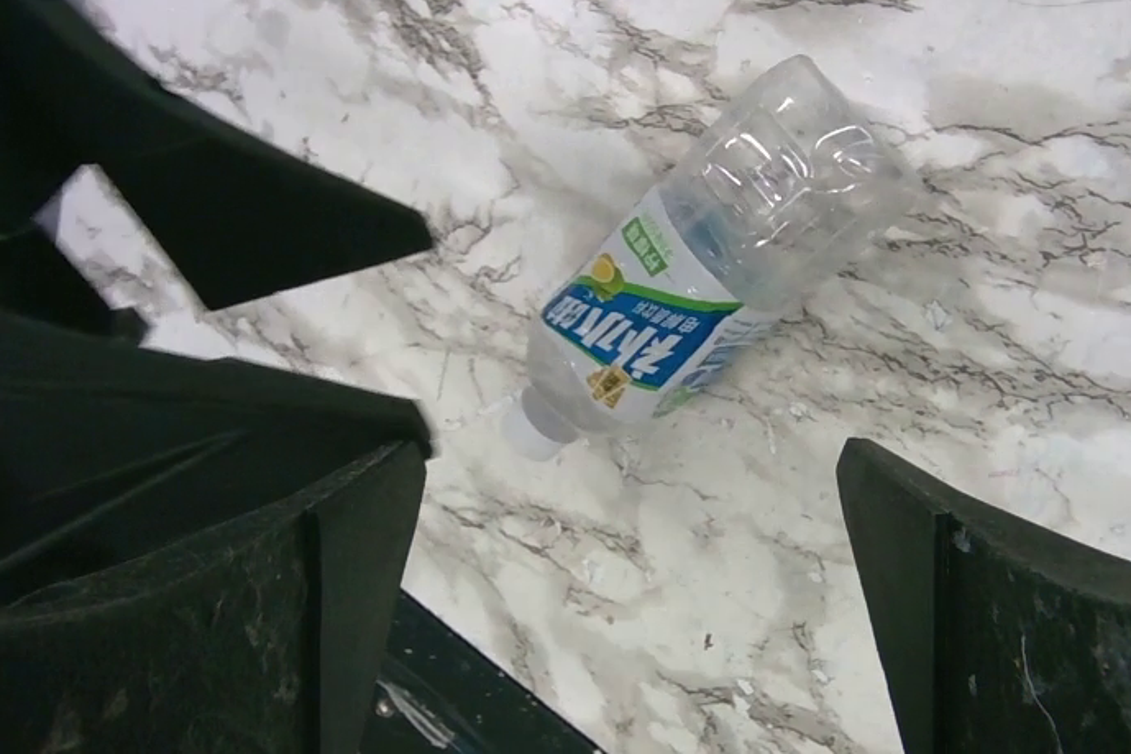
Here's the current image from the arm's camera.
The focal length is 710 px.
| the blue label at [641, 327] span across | 3 centimeters |
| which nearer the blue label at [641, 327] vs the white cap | The blue label |
